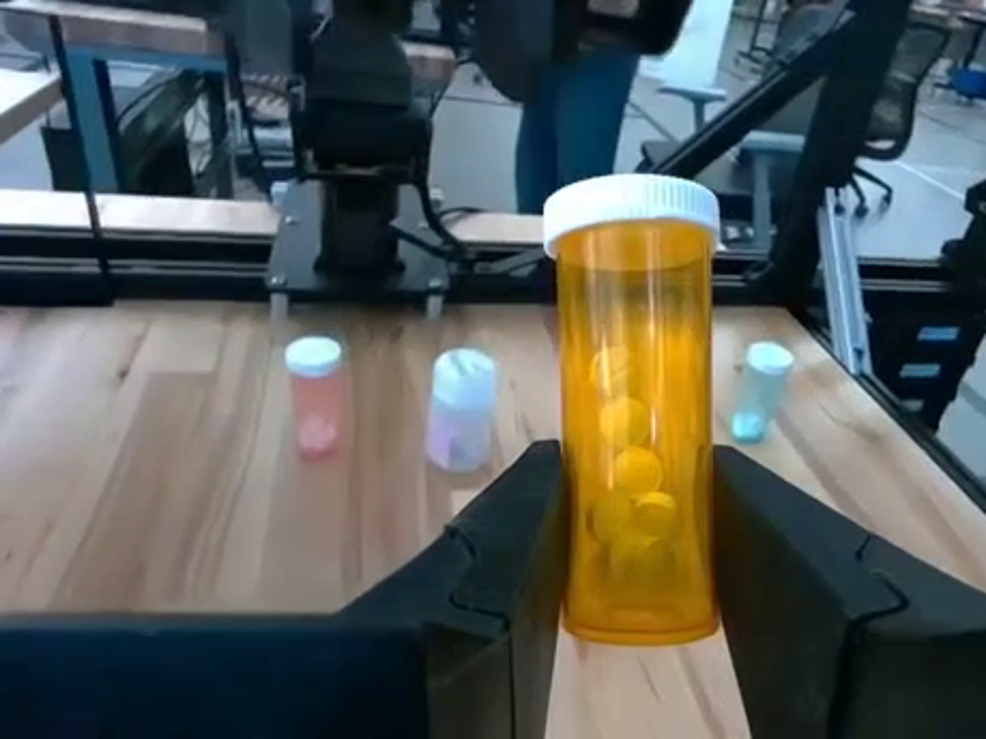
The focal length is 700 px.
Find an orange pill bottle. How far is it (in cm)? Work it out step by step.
Location: (634, 413)
Endpoints: (630, 175), (630, 643)
Apparent size = 643 - 175 = 468 px
Real size ~ 6.3 cm
Distance = focal length * real size / apparent size = 700 * 6.3 / 468 = 9.4 cm
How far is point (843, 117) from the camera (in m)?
0.53
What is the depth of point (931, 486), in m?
0.43
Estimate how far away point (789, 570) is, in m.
0.07
